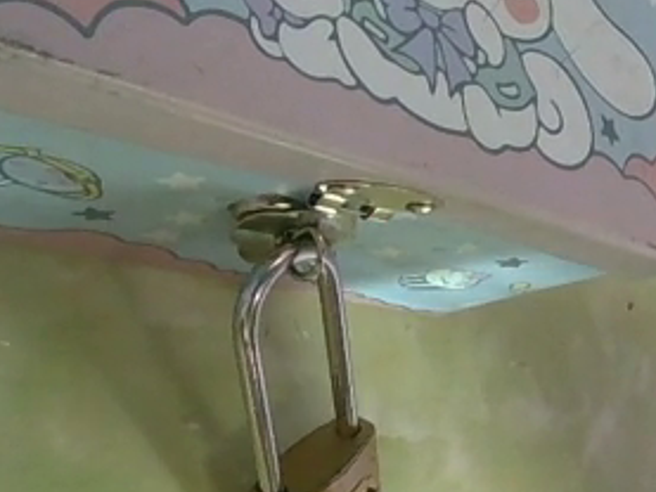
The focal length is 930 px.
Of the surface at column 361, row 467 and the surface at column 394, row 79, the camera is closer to the surface at column 394, row 79.
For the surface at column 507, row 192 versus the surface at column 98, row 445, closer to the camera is the surface at column 507, row 192.
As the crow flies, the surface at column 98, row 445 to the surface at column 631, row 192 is 10.8cm.
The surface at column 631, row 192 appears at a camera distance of 16.9cm.
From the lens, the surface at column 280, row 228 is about 15.3cm away.
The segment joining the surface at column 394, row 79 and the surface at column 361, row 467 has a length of 8.4cm.
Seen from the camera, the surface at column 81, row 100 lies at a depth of 10.8cm.
